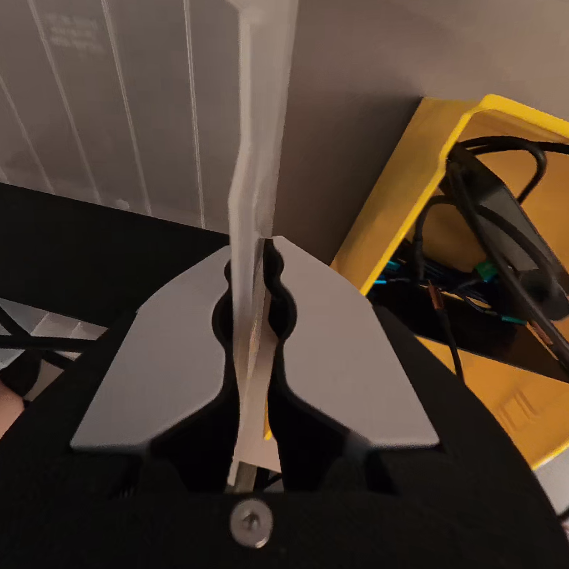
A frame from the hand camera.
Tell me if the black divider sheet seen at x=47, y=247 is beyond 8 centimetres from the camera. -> Yes
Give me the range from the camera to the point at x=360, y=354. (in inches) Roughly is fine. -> 3 inches
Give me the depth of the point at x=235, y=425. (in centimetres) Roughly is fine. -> 8 centimetres
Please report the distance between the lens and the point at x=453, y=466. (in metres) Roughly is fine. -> 0.06 metres
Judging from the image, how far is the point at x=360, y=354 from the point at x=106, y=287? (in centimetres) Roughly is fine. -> 14 centimetres
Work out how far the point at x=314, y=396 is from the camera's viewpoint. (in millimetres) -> 74 millimetres
